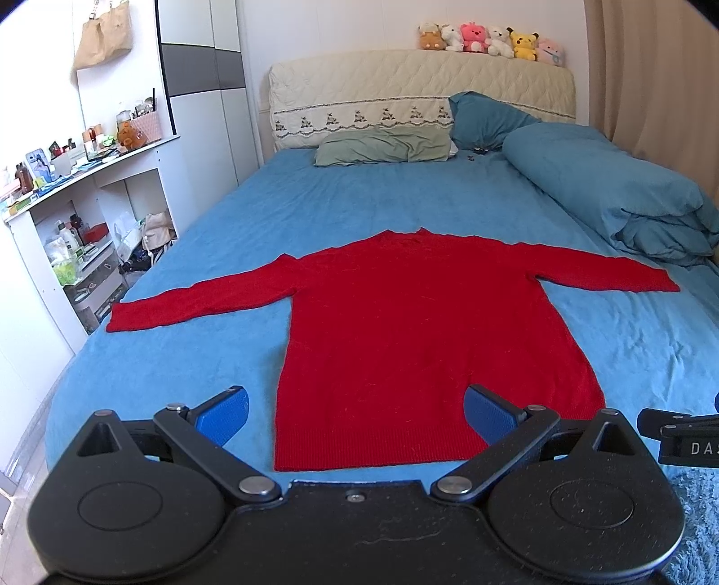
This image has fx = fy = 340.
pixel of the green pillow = 382,146
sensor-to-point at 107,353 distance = 49.4cm.
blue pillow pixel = 485,117
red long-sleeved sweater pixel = 405,333
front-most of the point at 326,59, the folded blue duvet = The folded blue duvet.
